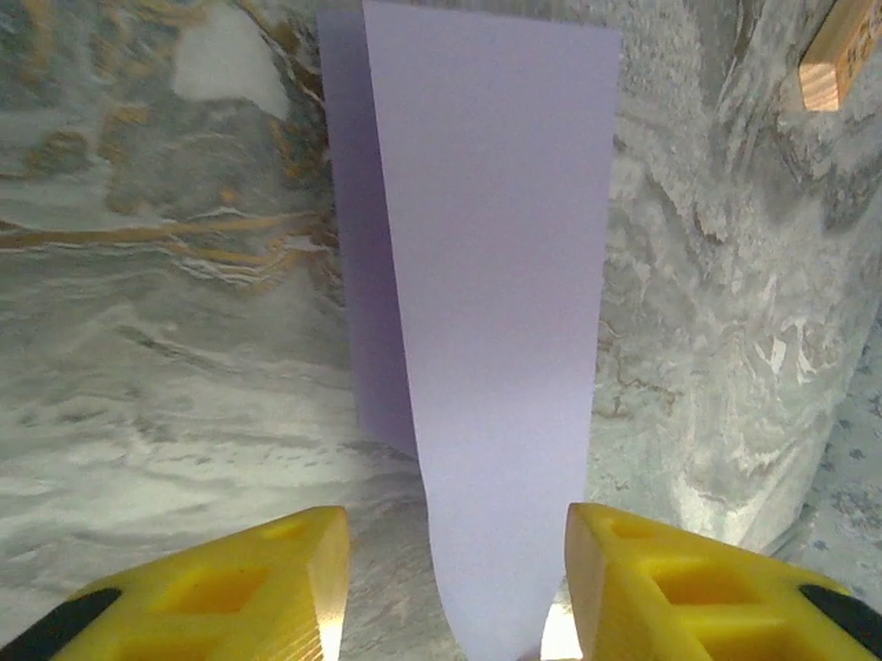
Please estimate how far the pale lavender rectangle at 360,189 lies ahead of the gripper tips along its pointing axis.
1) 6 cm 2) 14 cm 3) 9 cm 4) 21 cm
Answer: 1) 6 cm
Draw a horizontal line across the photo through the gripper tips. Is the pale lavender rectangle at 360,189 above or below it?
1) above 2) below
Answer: 1) above
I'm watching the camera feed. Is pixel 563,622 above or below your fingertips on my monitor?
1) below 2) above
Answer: 1) below
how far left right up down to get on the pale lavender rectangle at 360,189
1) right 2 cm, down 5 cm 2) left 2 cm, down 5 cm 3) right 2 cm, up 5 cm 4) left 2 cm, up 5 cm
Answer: 4) left 2 cm, up 5 cm
